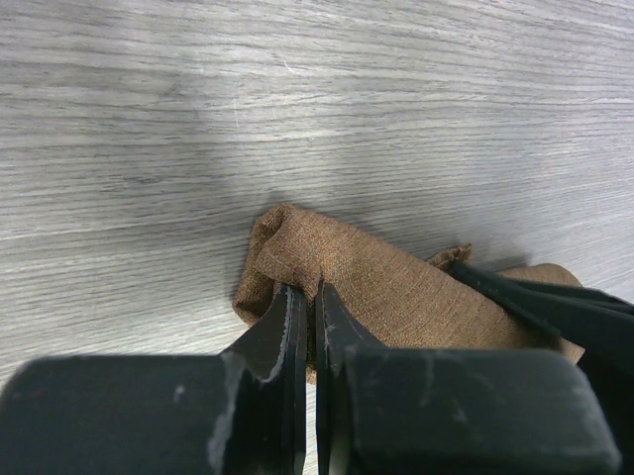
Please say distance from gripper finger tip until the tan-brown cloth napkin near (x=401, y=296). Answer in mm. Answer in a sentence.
It measures 38 millimetres.
